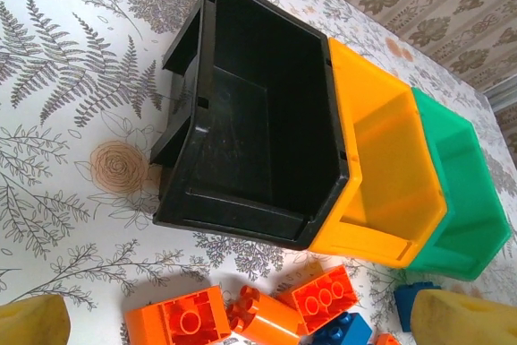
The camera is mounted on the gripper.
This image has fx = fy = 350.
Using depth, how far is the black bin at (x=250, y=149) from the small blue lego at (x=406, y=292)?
20.8 centimetres.
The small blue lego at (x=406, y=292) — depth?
33.7 centimetres.
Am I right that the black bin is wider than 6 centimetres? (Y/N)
Y.
